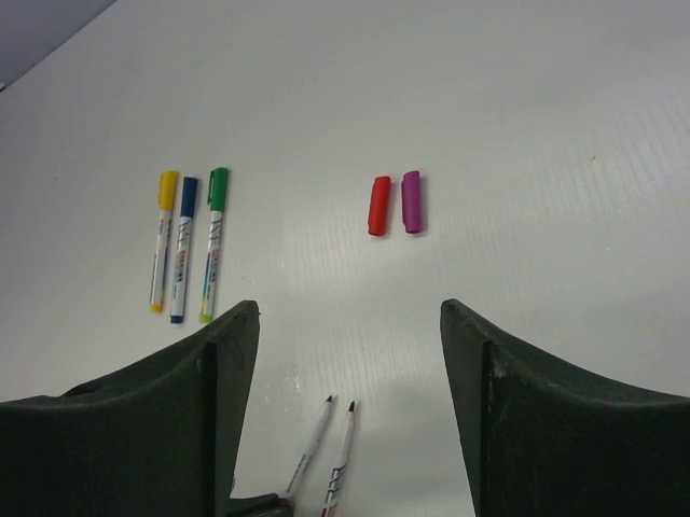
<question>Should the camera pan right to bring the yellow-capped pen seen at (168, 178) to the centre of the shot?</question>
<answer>No</answer>
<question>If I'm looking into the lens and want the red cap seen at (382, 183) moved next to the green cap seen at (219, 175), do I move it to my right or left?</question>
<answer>Right</answer>
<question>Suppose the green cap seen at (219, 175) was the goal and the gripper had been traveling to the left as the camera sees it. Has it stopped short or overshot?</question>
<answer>Stopped short</answer>
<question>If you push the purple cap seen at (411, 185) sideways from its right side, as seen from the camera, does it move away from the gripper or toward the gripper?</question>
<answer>Toward the gripper</answer>
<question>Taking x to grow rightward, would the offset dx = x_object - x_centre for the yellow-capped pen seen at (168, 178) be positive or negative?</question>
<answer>Negative</answer>
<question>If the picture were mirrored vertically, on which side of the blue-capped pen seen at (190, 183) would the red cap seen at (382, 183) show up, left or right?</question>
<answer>Right</answer>
